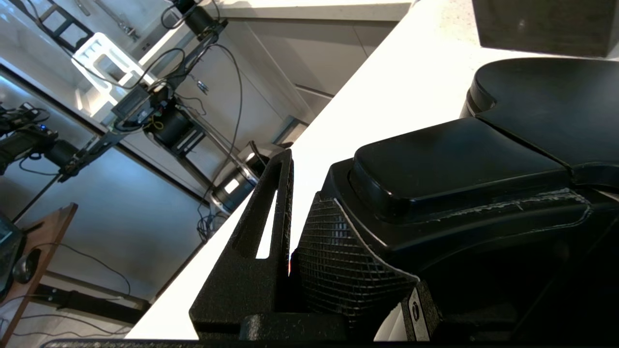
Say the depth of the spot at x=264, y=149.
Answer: 1.51 meters.
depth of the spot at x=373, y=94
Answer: 0.45 meters.
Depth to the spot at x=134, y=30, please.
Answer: 1.62 meters.
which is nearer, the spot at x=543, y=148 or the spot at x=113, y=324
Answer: The spot at x=543, y=148.
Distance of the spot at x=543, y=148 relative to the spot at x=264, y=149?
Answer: 1.47 meters.
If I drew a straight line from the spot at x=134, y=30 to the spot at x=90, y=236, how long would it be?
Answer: 1.05 meters.
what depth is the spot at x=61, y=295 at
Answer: 1.03 meters.
